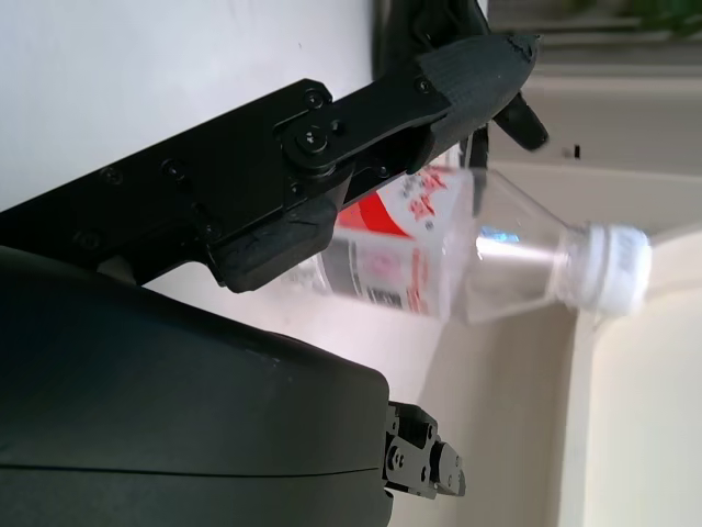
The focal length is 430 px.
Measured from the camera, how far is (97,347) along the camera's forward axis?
0.164ft

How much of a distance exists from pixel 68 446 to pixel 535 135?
0.314 m

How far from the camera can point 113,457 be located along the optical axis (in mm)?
50

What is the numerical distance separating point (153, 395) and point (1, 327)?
1.8cm

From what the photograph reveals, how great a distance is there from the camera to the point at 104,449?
0.163ft

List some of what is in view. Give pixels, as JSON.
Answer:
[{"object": "bottle", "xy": [440, 257]}]

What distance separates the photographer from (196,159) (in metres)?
0.072

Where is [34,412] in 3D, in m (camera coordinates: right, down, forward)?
(-0.034, 0.016, 0.045)

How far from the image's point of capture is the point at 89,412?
4.9cm

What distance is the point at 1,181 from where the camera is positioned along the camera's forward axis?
0.124 m

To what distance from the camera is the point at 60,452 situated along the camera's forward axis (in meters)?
0.046

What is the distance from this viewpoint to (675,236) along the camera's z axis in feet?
1.927

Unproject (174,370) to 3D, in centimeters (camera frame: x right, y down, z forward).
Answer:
(-2.4, 1.4, 5.6)
